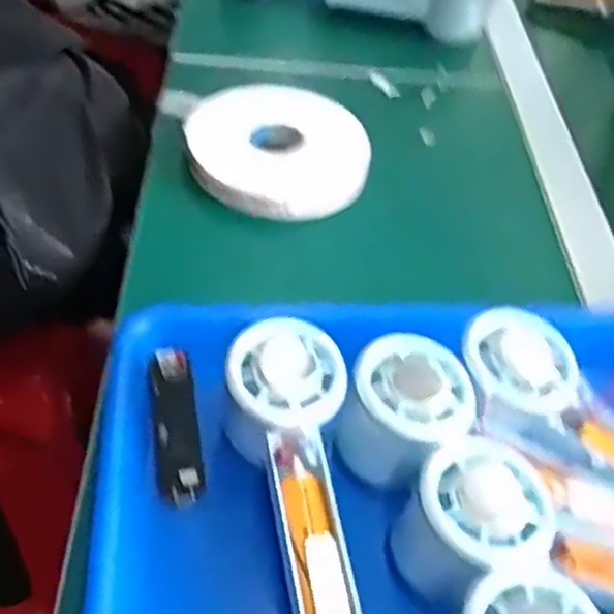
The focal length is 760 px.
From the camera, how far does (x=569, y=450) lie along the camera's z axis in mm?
379

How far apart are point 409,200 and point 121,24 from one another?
0.804 m

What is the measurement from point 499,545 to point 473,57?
0.576 metres

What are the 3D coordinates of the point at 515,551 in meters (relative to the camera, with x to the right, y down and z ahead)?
(0.084, 0.099, 0.310)

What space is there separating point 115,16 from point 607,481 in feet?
3.812

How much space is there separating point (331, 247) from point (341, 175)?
0.162 meters

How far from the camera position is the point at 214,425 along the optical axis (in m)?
0.403

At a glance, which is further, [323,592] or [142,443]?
[142,443]

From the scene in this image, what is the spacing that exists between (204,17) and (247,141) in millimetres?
299

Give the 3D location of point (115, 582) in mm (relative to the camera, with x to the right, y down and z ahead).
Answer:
(-85, 123, 327)

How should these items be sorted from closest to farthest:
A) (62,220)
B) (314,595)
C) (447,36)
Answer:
(314,595) → (62,220) → (447,36)

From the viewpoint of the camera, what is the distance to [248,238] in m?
0.691

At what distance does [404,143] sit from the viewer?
2.259 ft

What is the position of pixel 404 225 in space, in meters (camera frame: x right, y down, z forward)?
(0.089, -0.074, 0.707)

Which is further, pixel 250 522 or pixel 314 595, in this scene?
pixel 250 522

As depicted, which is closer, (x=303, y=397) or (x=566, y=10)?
(x=303, y=397)

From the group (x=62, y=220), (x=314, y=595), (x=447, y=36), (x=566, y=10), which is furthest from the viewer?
(x=566, y=10)

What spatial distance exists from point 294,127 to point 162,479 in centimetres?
31.4

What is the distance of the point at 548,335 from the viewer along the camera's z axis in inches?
15.49

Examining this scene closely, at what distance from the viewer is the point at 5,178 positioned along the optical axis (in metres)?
0.477

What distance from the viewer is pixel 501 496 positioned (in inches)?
12.94

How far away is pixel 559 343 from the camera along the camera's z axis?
0.391 meters

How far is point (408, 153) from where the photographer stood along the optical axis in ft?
2.267
